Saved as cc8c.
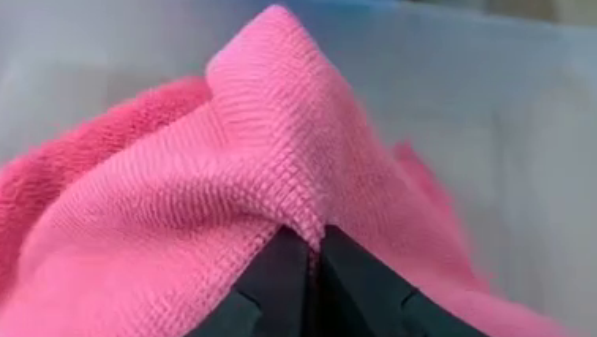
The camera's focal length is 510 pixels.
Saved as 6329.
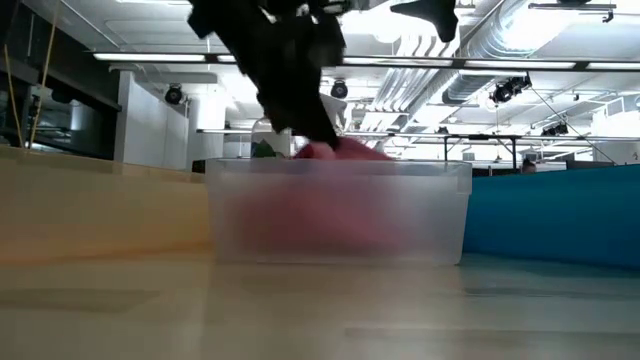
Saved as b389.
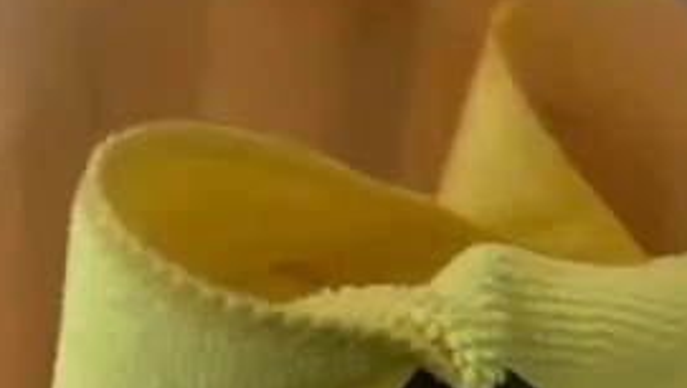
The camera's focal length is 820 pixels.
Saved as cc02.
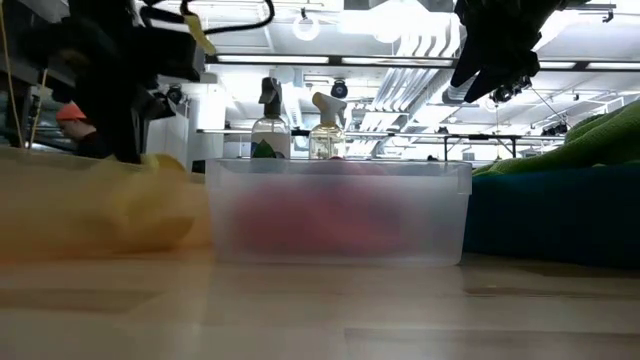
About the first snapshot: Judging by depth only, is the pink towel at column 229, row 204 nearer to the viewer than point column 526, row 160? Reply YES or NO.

YES

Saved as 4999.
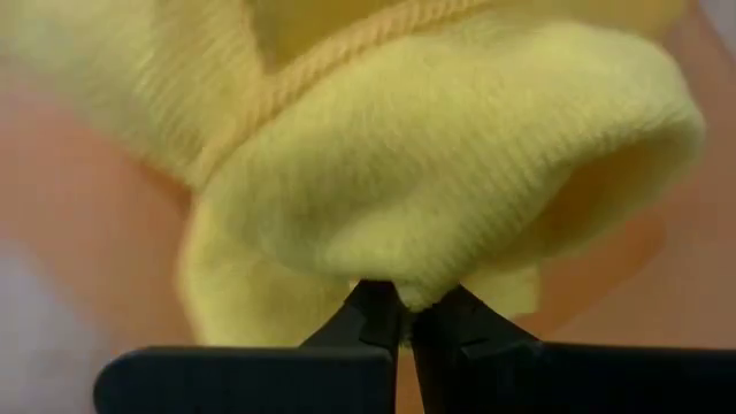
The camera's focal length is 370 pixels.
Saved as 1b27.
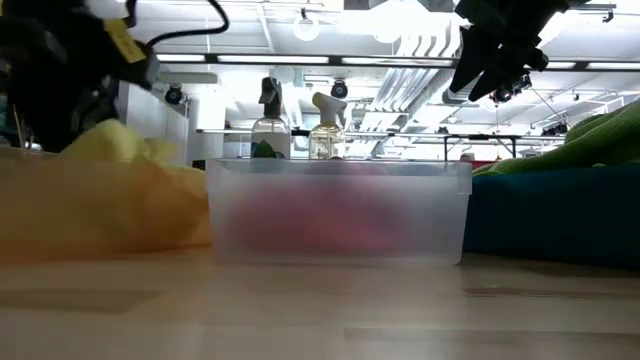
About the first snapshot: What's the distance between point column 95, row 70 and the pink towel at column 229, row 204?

Approx. 15 cm

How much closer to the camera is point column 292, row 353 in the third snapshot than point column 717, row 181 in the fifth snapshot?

8 cm

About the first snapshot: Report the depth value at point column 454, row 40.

Approx. 25 cm

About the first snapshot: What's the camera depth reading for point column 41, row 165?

Approx. 18 cm

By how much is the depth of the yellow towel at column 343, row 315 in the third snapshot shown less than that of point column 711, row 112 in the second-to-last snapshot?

7 cm

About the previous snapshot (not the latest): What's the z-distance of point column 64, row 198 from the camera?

Approx. 18 cm

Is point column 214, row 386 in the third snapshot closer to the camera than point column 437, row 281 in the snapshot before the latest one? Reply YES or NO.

NO

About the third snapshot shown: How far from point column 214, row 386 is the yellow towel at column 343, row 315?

Approx. 2 cm

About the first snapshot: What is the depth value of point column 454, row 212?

Approx. 22 cm

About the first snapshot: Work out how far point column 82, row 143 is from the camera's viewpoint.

Approx. 18 cm

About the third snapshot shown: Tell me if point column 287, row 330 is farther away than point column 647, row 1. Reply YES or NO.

NO

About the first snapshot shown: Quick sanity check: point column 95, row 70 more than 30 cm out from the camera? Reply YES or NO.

NO

